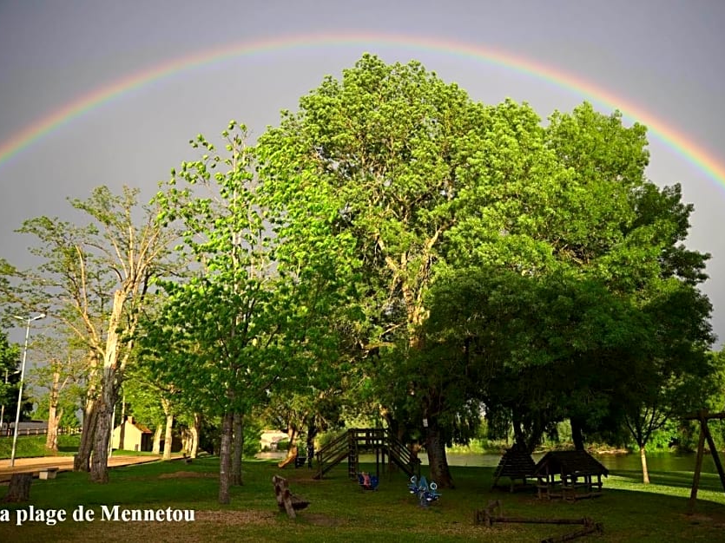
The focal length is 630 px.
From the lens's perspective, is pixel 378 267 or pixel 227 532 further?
pixel 378 267

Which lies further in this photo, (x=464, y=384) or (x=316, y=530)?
(x=464, y=384)

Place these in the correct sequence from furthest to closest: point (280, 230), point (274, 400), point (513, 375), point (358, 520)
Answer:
point (274, 400) > point (513, 375) > point (280, 230) > point (358, 520)

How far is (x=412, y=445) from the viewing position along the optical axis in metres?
43.1

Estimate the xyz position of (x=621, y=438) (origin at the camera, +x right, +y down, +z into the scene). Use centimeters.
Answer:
(1717, 1109, 4165)

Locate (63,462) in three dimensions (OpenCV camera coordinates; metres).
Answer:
(-24.12, 15.46, 51.29)

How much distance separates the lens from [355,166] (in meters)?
37.2

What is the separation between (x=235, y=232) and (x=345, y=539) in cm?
1296

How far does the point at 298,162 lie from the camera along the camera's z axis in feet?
114

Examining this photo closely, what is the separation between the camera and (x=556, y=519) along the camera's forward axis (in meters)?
19.2

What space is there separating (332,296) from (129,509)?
10219 mm

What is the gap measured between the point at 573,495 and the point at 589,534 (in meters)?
9.45

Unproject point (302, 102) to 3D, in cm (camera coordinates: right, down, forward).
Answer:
(-359, -1012, 3786)

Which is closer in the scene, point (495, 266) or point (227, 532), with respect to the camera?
point (227, 532)

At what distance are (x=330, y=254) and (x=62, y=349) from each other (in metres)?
25.7

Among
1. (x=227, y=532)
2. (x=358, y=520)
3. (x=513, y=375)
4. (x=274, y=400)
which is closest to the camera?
(x=227, y=532)

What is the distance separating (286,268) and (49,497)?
1227cm

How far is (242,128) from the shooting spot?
25.9 metres

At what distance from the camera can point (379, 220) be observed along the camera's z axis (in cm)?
3380

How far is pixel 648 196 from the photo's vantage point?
122ft

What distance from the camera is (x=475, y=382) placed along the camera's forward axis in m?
30.9

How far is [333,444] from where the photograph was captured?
40.7m

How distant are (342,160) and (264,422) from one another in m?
34.3
